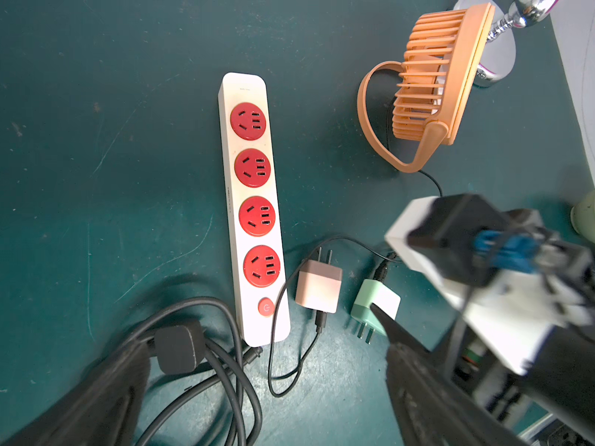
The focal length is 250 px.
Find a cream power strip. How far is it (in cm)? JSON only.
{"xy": [250, 178], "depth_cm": 23.7}
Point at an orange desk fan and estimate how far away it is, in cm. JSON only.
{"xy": [448, 36], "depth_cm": 23.6}
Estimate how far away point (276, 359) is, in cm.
25.4
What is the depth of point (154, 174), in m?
0.24
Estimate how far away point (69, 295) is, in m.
0.21
